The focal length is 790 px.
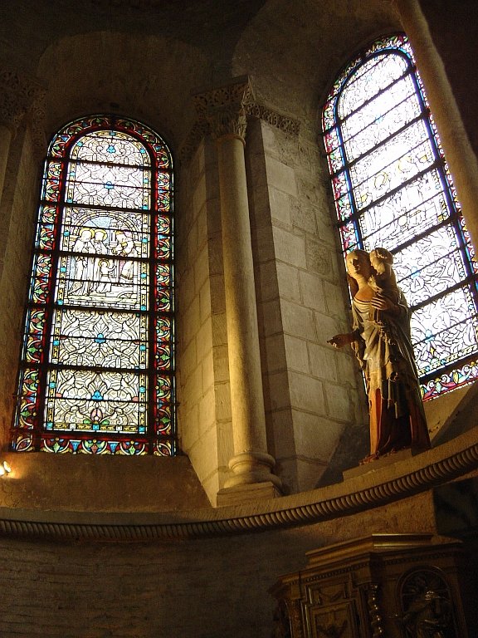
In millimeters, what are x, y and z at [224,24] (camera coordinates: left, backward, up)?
(170, -9211, 3445)

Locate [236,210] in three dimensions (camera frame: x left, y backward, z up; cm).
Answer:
(2, -777, 107)

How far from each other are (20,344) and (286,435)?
9.27 feet

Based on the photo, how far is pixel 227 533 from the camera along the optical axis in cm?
594

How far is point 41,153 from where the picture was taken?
8.92m

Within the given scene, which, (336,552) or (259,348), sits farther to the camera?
(259,348)

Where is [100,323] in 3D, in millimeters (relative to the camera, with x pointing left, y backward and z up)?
(1382, -7867, -46)

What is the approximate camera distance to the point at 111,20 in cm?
934

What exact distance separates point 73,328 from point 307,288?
7.69ft

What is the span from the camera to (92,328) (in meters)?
7.83

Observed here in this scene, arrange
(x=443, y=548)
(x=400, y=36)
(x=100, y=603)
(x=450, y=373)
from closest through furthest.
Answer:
1. (x=443, y=548)
2. (x=100, y=603)
3. (x=450, y=373)
4. (x=400, y=36)

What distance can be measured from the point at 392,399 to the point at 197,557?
1.88 meters

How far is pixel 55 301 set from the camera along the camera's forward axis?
313 inches

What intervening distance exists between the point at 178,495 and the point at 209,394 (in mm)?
924

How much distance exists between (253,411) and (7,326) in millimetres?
2593

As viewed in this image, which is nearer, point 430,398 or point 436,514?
point 436,514

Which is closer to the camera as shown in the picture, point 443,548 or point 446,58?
point 443,548

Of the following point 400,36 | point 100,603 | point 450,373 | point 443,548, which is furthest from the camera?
point 400,36

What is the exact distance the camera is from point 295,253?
25.7ft

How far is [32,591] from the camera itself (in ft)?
18.1

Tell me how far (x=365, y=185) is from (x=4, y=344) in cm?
406

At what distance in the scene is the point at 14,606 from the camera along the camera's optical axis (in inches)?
213

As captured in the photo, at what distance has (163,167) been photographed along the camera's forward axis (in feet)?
31.1
